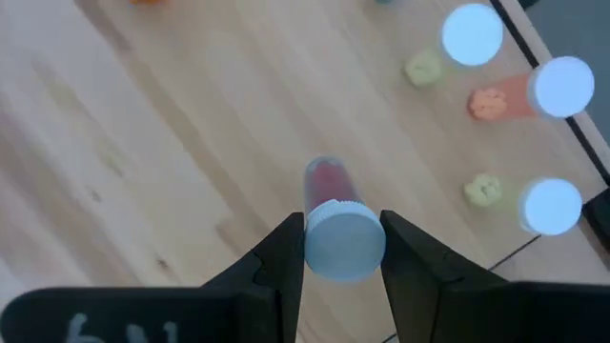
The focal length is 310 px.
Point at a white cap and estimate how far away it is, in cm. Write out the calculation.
Position in the image: (344, 232)
Opposite edges: (305, 238), (385, 243)
Span in pixels = √((385 - 305)² + (243 - 238)²) = 80 px
Actual span ≈ 2.4 cm
Depth = focal length · actual span / span in pixels = 310 · 2.4 / 80 = 9.3 cm
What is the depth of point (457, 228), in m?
0.20
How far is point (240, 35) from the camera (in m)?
0.19
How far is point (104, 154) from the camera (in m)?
0.24
